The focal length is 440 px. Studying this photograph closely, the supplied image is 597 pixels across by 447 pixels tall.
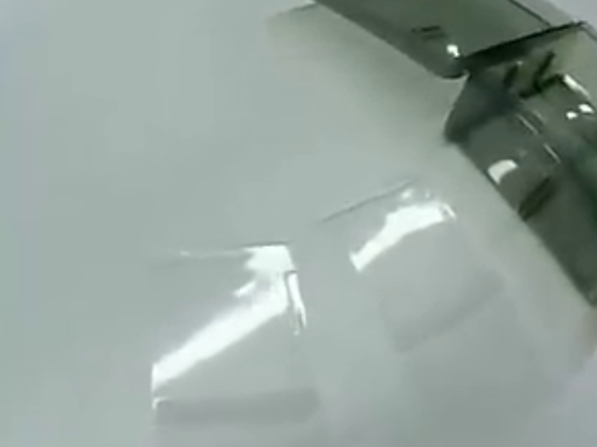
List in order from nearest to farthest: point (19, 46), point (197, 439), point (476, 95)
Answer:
1. point (197, 439)
2. point (476, 95)
3. point (19, 46)

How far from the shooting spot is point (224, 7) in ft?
0.775

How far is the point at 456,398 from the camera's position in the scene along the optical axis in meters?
0.134

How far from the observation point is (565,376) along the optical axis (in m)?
0.143

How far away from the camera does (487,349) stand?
0.145m

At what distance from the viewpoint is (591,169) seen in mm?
208

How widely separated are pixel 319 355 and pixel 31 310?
0.102 m

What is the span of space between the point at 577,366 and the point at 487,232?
6.9 centimetres

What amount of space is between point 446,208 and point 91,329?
0.145 m

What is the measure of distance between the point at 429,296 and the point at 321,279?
0.135ft

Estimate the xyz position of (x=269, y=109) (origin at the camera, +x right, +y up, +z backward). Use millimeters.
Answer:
(-12, 52, -191)

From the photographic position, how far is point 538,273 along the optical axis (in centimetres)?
16.6

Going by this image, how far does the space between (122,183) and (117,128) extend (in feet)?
0.106

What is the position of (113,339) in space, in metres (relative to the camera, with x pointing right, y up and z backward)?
(-0.060, -0.037, -0.129)

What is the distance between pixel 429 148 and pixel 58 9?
0.242 m

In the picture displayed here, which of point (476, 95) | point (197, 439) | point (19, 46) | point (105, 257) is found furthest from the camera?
point (19, 46)

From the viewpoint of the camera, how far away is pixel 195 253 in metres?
0.149

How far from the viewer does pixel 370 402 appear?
0.130m

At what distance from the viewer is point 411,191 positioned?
177mm

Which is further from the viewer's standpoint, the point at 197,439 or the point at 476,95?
the point at 476,95

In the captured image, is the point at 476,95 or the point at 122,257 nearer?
the point at 122,257

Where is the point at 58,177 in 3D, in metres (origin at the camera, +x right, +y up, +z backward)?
(-0.098, 0.022, -0.159)

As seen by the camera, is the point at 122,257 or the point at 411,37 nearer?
the point at 122,257
